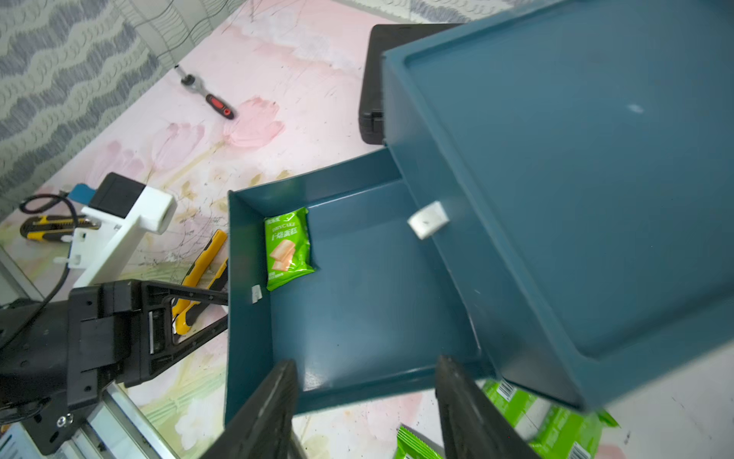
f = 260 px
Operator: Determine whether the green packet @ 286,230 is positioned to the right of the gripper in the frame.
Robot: Nope
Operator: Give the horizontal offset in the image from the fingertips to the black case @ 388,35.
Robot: Right 3.5 centimeters
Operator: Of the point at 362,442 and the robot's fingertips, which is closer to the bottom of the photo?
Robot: The point at 362,442
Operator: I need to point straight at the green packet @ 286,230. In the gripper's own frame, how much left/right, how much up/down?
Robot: Left 8.5 centimeters and down 4.1 centimeters
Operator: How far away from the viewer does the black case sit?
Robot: 40.1 centimeters
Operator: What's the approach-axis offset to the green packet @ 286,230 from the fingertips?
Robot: 18.4 centimeters
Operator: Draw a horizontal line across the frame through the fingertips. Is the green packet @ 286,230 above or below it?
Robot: Above
